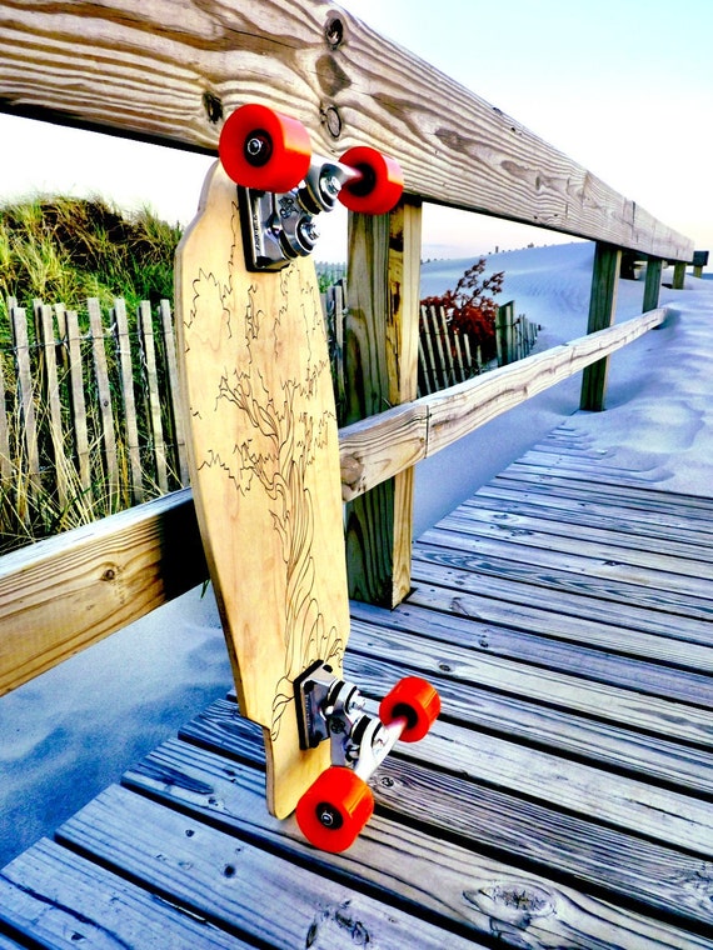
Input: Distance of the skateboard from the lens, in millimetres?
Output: ~1034 millimeters
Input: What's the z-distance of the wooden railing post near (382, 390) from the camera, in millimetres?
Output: ~1469 millimeters
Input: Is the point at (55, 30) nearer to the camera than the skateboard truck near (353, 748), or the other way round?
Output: the point at (55, 30)
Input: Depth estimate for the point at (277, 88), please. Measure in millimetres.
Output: ~1024 millimeters
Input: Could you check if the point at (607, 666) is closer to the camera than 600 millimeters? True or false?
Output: false
